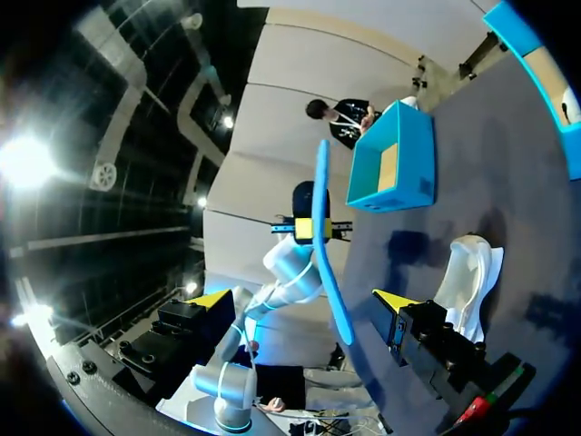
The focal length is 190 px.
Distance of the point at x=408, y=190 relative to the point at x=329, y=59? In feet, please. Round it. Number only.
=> 6
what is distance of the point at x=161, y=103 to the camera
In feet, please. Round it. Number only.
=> 9
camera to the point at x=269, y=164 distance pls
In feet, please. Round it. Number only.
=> 6
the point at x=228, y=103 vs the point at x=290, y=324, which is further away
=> point at x=228, y=103
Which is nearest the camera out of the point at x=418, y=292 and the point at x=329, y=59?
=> point at x=418, y=292
